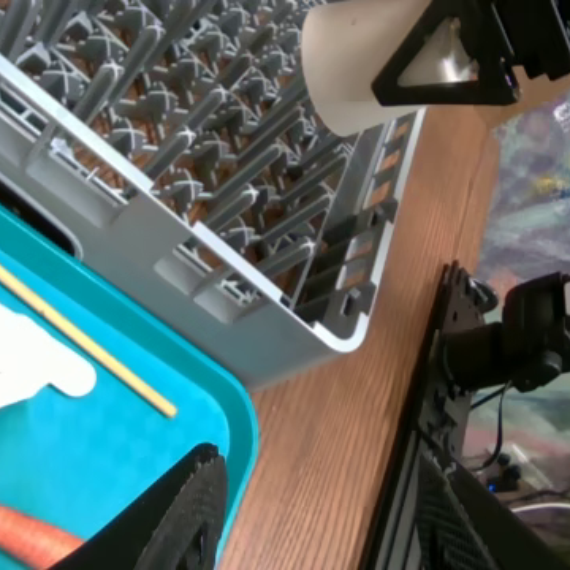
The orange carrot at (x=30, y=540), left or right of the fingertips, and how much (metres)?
0.144 left
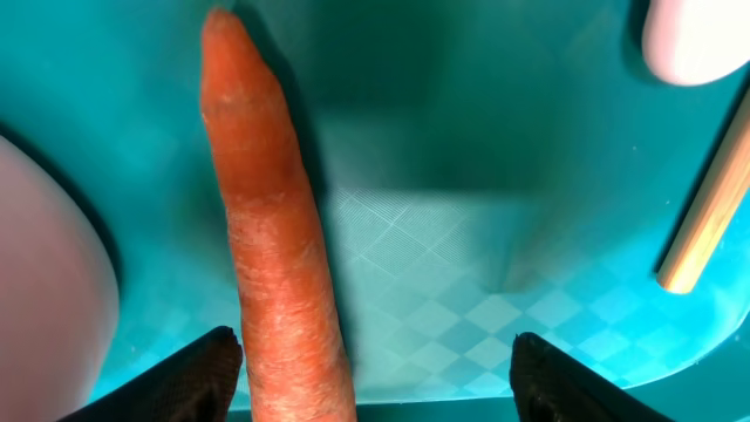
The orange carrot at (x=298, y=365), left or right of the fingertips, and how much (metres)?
0.017 left
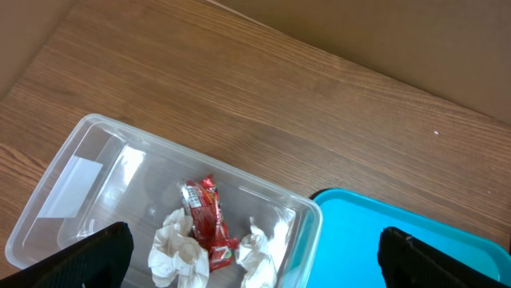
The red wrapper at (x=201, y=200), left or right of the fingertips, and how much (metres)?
0.076 left
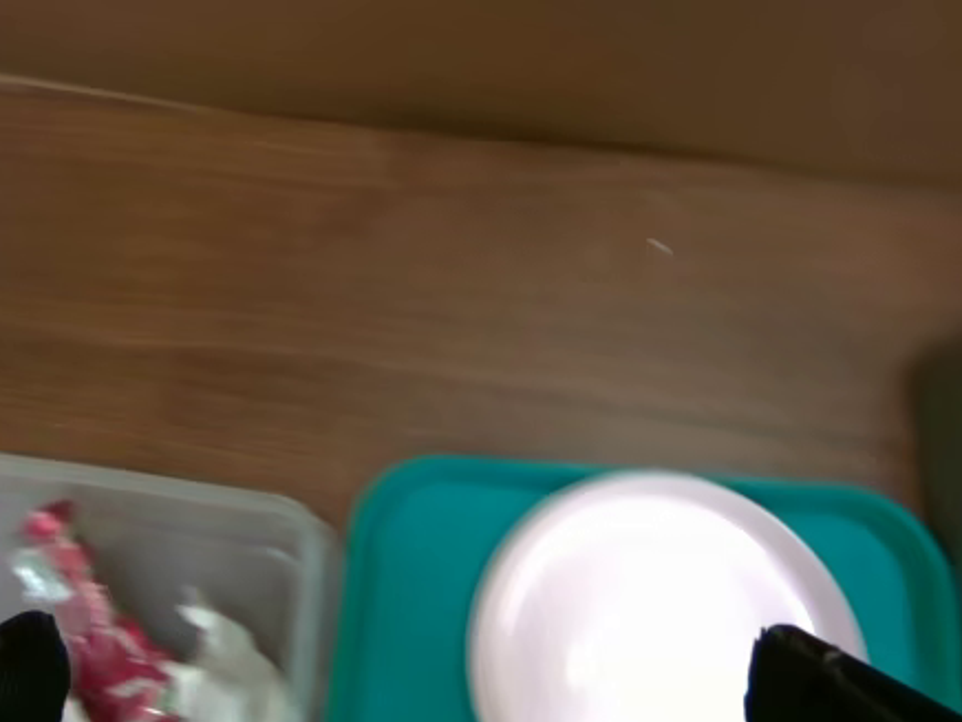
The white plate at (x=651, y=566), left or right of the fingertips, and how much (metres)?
0.127 right
